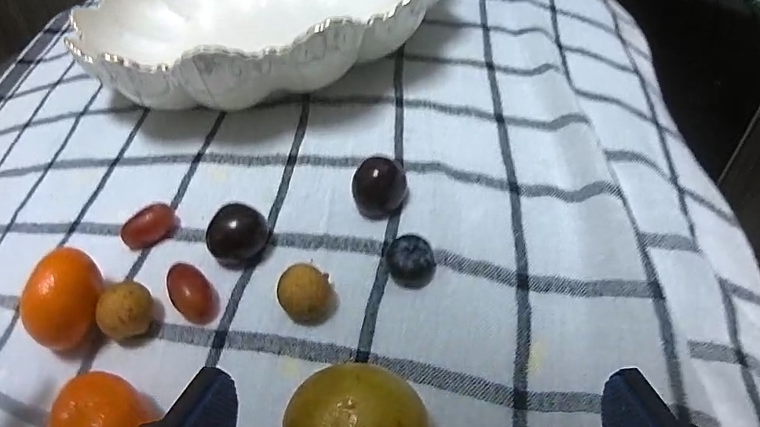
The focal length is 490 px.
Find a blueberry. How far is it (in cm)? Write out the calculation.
Pixel: (410, 259)
Endpoints: (402, 235), (419, 285)
Span in the image = sqrt((419 - 402)^2 + (285 - 235)^2) = 53 px
True span ≈ 2.2 cm
Distance = focal length * true span / span in the image = 490 * 2.2 / 53 = 20.3 cm
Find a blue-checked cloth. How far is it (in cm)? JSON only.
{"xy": [589, 248], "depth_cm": 20.8}
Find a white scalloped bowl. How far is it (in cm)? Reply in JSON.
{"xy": [231, 18], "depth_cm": 35.2}
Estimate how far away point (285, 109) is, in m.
0.283
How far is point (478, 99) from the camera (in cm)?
28.2
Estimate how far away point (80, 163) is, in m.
0.257
